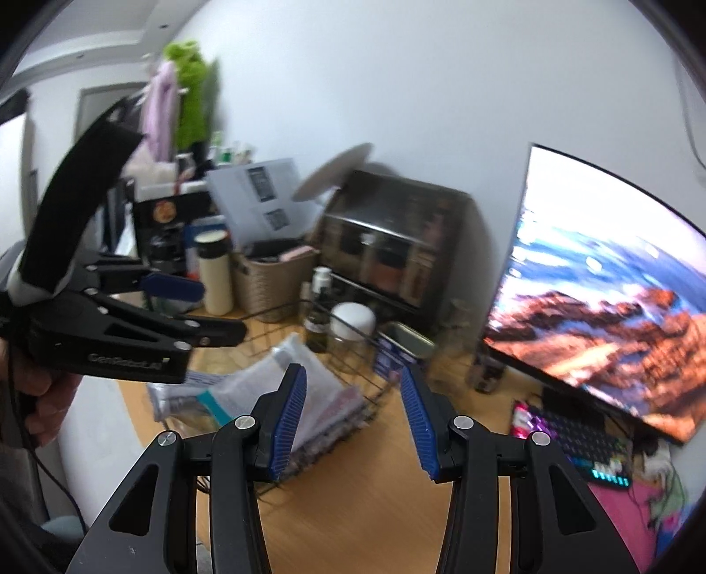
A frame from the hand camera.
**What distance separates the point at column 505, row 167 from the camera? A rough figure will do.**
41 cm

